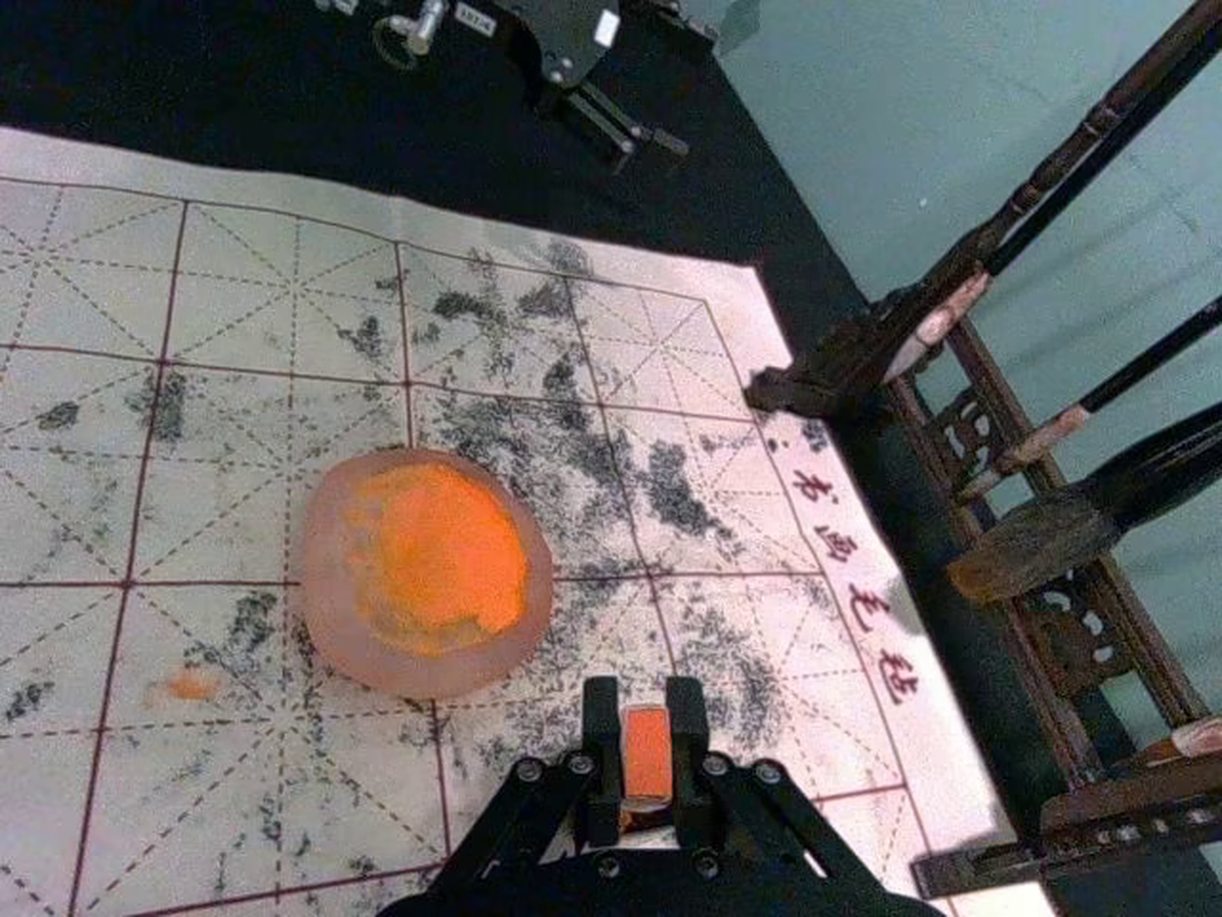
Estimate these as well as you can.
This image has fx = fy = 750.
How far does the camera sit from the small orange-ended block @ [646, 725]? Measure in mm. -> About 153 mm
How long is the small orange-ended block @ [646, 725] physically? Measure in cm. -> About 2.0 cm
